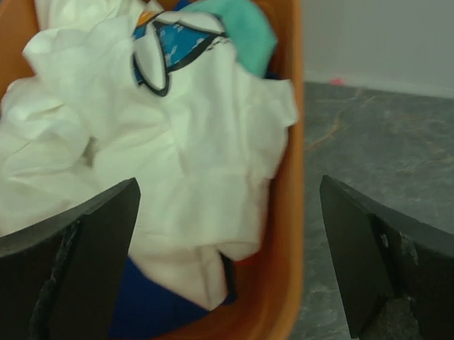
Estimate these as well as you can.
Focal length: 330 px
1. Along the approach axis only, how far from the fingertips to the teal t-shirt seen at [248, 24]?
about 8.6 in
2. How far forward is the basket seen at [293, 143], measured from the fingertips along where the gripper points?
about 3.1 in
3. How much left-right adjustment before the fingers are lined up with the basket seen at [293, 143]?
1.9 in right
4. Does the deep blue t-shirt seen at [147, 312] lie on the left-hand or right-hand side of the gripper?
left
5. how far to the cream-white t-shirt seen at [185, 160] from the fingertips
about 5.2 in
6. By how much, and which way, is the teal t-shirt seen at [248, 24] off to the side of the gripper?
0.7 in right
